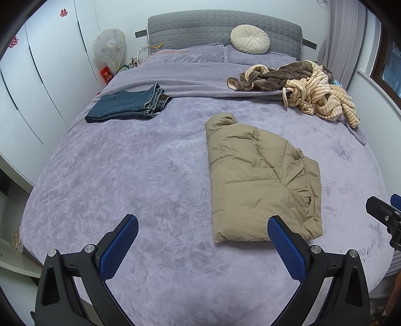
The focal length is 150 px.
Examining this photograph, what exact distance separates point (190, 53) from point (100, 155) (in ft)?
3.924

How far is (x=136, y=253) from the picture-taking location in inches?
12.66

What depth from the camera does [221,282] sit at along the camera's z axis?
286mm

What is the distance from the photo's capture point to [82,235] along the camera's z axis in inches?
13.21

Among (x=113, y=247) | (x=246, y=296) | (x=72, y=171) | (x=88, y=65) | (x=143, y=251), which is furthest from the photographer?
(x=88, y=65)

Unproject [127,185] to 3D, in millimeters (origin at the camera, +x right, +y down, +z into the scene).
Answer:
(-226, 43, 434)

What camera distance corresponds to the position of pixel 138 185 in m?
0.432

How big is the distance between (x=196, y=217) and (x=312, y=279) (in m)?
0.353

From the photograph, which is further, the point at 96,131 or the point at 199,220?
the point at 96,131

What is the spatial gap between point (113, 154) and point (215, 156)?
1.229 feet

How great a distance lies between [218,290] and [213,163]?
0.311 m

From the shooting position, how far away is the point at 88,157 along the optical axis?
1.644ft

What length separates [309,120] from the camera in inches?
23.60

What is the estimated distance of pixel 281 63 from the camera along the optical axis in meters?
1.001

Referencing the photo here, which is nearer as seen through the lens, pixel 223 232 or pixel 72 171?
pixel 223 232

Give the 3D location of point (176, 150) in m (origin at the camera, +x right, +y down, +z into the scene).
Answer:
(-0.082, -0.068, 0.493)

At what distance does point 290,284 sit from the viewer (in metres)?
0.256
